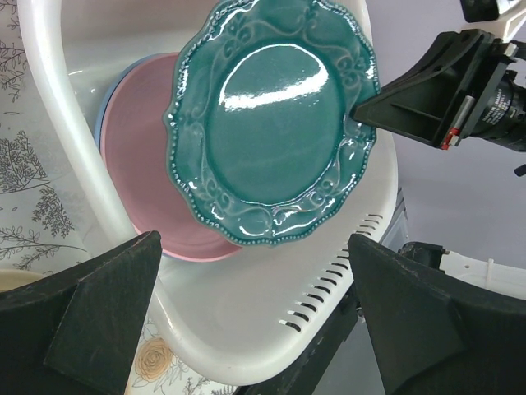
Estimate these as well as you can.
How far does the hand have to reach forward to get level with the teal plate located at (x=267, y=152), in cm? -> Roughly 12.0 centimeters ahead of the tips.
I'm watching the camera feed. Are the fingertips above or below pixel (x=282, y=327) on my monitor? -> The fingertips appear above pixel (x=282, y=327) in the shot.
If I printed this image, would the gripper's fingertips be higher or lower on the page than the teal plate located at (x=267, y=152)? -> In the image, the gripper's fingertips appear lower than the teal plate located at (x=267, y=152).
